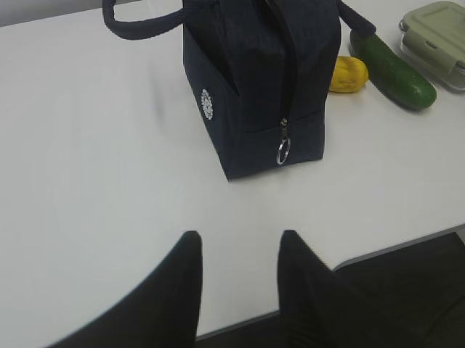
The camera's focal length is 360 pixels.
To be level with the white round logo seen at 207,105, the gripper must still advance 300 mm.
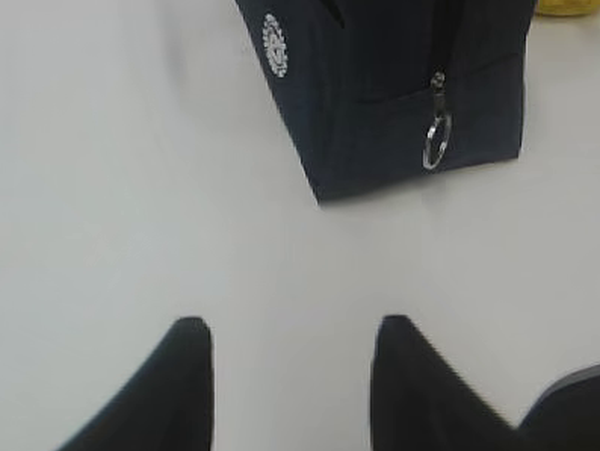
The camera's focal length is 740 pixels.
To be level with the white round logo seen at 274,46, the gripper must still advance 307 mm.
